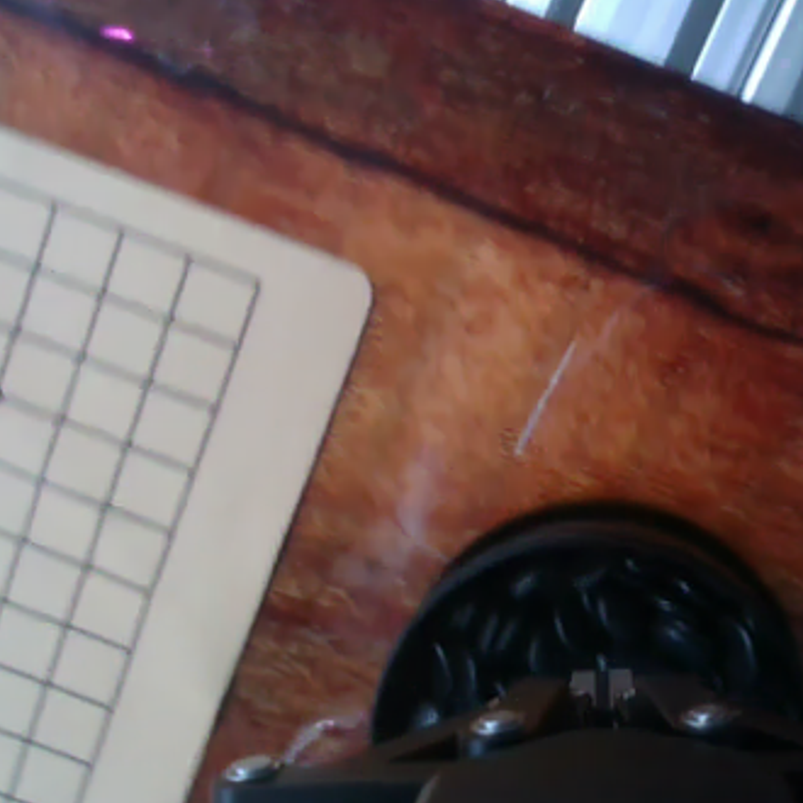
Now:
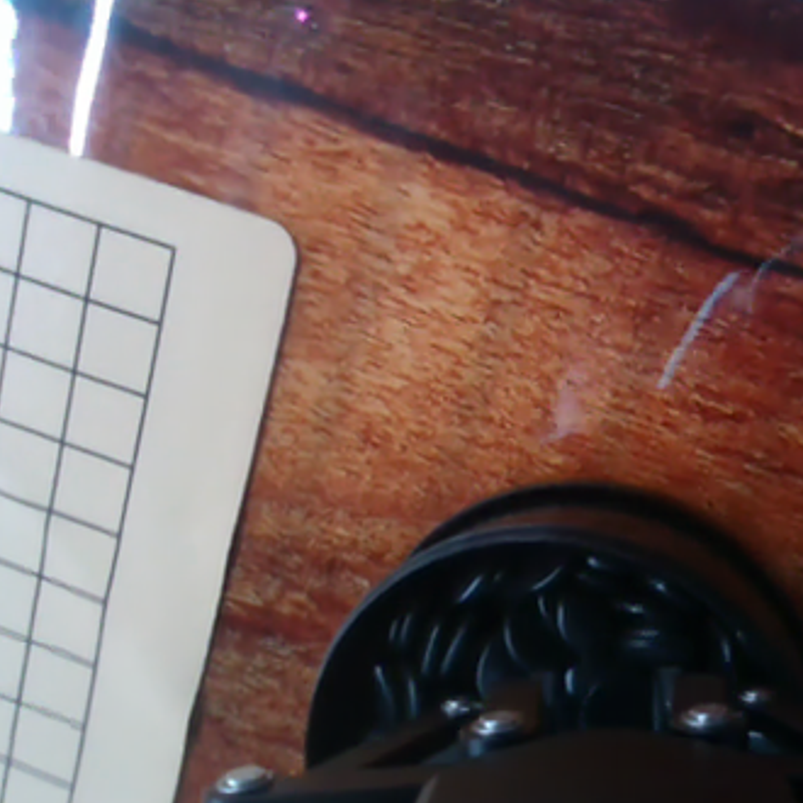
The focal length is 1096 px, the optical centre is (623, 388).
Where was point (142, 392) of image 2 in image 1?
[212, 406]
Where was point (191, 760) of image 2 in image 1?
[215, 740]
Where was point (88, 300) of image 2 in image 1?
[170, 321]
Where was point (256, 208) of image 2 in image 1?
[340, 253]
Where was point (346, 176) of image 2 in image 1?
[424, 235]
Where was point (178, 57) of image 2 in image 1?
[282, 124]
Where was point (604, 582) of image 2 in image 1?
[638, 582]
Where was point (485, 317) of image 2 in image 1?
[534, 360]
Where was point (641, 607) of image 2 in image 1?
[669, 603]
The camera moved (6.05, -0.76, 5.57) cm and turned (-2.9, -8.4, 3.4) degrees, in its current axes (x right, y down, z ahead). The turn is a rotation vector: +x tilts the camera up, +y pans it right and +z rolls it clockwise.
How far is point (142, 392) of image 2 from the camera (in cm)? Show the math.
Same point in image 1: (212, 406)
Lens distortion: small
With the camera's turn undone = (212, 406) rotated by (2.9, 8.4, -3.4) degrees = (387, 370)
Shift in x = 387 - 142 = 245 px
Pixels from centre = 387 - 623 = -236 px
Depth = (focal length · move right - pixels from centre · move ahead) / shift = (1096 · 6.05 - (-236) · 5.57) / 245 = (6630.8 - (-1314.52)) / 245 = 7945.32 / 245 = 32.4 cm
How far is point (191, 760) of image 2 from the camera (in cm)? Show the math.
Same point in image 1: (215, 740)
Lens distortion: small
With the camera's turn undone = (215, 740) rotated by (2.9, 8.4, -3.4) degrees = (413, 684)
Shift in x = 413 - 191 = 222 px
Pixels from centre = 413 - 623 = -210 px
Depth = (focal length · move right - pixels from centre · move ahead) / shift = (1096 · 6.05 - (-210) · 5.57) / 222 = (6630.8 - (-1169.7)) / 222 = 7800.5 / 222 = 35.1 cm
